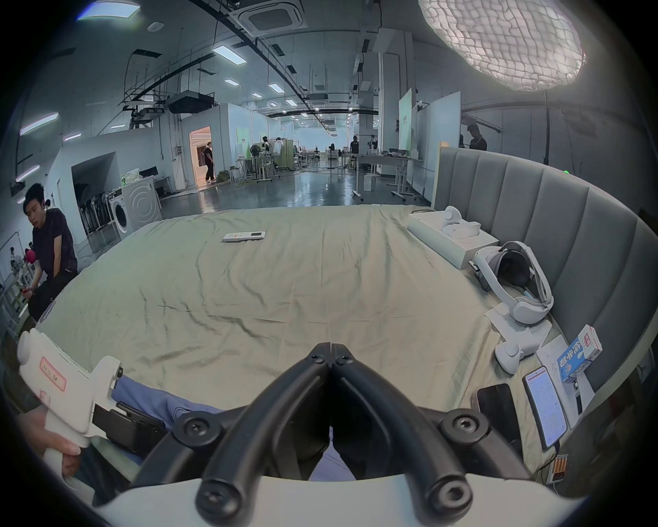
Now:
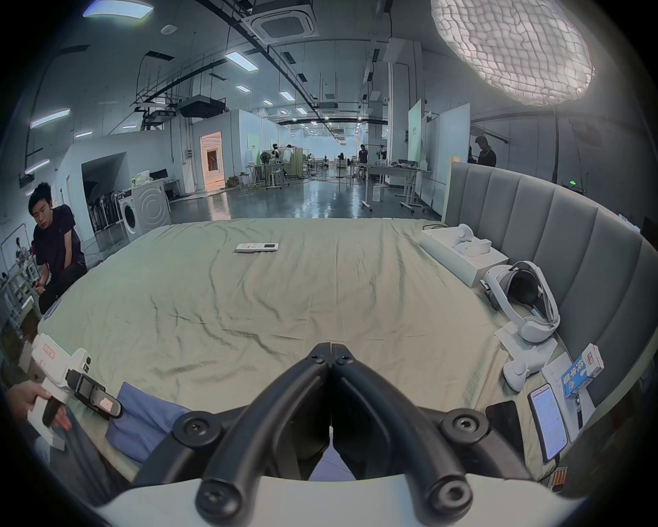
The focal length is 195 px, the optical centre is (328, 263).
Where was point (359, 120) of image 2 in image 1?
[350, 111]
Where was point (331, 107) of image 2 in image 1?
[321, 98]
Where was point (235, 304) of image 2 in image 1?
[221, 291]
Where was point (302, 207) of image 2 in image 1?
[294, 199]
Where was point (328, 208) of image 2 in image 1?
[320, 198]
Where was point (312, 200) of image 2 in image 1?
[303, 191]
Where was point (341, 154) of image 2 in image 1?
[332, 145]
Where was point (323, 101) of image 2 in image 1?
[312, 93]
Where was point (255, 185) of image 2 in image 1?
[246, 178]
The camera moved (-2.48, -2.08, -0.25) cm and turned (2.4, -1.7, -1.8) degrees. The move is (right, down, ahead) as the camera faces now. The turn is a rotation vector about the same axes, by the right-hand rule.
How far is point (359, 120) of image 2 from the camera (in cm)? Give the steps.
Same point in image 1: (350, 111)
Lens distortion: too large to triangulate
Depth by eye ≈ 559.6 cm
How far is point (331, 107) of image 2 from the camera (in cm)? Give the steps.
Same point in image 1: (321, 98)
Lens distortion: too large to triangulate
Depth by eye ≈ 562.1 cm
